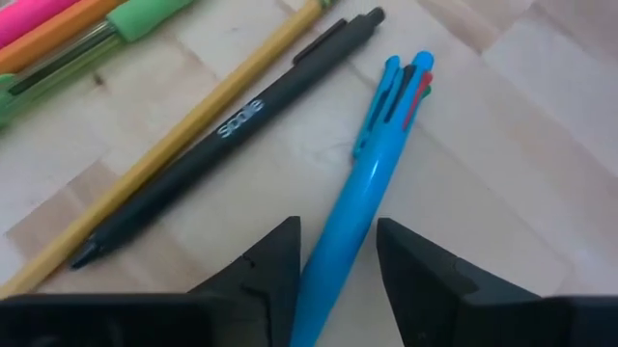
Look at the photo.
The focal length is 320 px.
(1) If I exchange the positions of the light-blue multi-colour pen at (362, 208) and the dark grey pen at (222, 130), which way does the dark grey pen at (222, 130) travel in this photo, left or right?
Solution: right
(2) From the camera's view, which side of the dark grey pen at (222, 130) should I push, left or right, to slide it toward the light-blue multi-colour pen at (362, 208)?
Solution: left
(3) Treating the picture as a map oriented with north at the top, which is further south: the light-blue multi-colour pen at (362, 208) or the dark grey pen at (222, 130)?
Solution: the light-blue multi-colour pen
